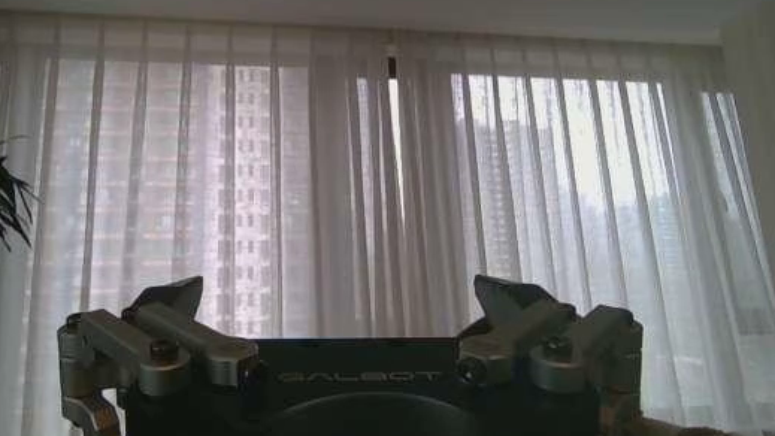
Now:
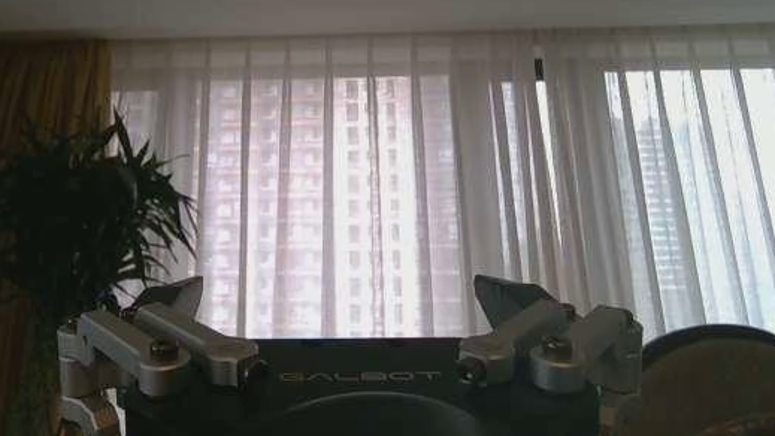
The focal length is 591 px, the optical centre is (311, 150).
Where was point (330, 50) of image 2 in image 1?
[190, 35]
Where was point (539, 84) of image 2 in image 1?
[392, 82]
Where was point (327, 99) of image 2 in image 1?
[185, 85]
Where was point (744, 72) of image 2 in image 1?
[565, 82]
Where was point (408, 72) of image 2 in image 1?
[267, 63]
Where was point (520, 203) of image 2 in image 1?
[369, 194]
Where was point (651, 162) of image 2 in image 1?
[486, 159]
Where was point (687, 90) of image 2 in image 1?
[519, 95]
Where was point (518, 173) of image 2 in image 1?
[368, 166]
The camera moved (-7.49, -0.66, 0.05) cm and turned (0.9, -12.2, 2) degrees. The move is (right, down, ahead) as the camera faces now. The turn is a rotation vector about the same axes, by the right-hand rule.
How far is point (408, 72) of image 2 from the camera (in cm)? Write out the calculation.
Same point in image 1: (267, 63)
Lens distortion: small
Corrected for the turn = (267, 63) rotated by (-0.9, 12.2, -2) degrees = (391, 71)
Disparity in x = 391 - 408 = -17 px
Pixels from centre = 391 - 311 = 80 px
Depth = (focal length * move right - pixels from centre * move ahead) / disparity = (591 * (-7.49) - 80 * 0.05) / (-17) = (-4426.59 - 4) / (-17) = -4430.59 / (-17) = 260.6 cm
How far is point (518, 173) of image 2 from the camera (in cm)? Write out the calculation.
Same point in image 1: (368, 166)
Lens distortion: small
Corrected for the turn = (368, 166) rotated by (-0.9, 12.2, -2) degrees = (500, 172)
Disparity in x = 500 - 518 = -18 px
Pixels from centre = 500 - 311 = 189 px
Depth = (focal length * move right - pixels from centre * move ahead) / disparity = (591 * (-7.49) - 189 * 0.05) / (-18) = (-4426.59 - 9.45) / (-18) = -4436.04 / (-18) = 246.4 cm
